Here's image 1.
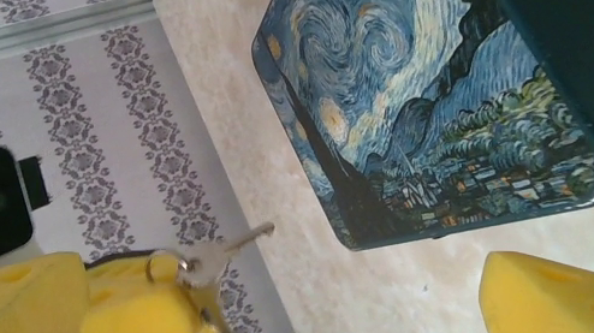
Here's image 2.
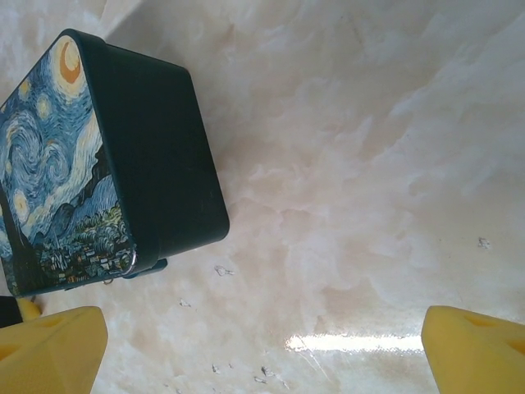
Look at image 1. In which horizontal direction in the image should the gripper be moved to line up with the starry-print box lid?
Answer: right
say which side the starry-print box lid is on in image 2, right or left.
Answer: left
